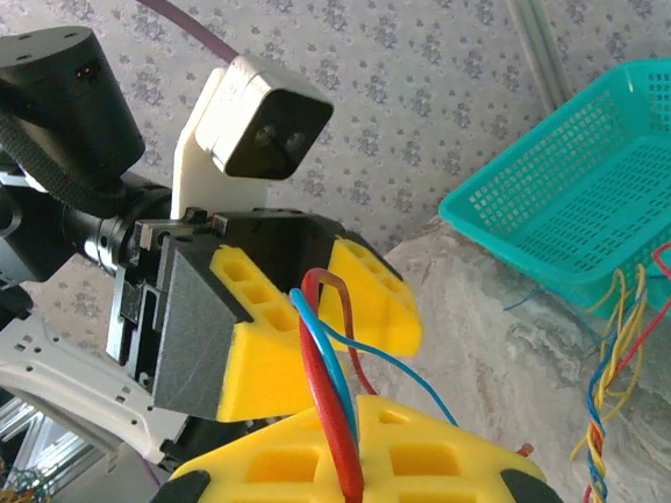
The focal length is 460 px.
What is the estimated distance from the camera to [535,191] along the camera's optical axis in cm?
62.1

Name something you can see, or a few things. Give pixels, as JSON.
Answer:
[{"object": "blue strand", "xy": [334, 369]}, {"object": "red strand", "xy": [330, 397]}]

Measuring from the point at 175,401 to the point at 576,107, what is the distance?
641mm

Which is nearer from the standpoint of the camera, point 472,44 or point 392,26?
point 392,26

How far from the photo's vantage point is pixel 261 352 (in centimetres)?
13.5

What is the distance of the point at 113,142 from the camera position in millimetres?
211

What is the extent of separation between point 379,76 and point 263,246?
1.996ft

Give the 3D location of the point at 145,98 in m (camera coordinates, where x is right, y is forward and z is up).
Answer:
(-0.268, 0.646, 0.218)

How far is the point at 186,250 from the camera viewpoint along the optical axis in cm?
15.4

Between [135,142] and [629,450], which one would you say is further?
[629,450]

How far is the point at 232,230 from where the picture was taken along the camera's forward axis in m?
0.189

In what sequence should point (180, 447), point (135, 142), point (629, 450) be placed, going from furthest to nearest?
point (180, 447)
point (629, 450)
point (135, 142)

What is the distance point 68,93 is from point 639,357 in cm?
47.9

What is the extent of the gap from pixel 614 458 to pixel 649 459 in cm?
2.5

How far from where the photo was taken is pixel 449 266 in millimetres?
667

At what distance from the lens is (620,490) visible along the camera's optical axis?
0.348 meters

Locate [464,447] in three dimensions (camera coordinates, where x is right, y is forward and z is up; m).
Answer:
(0.020, 0.069, -0.030)

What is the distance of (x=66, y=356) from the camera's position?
1.463ft
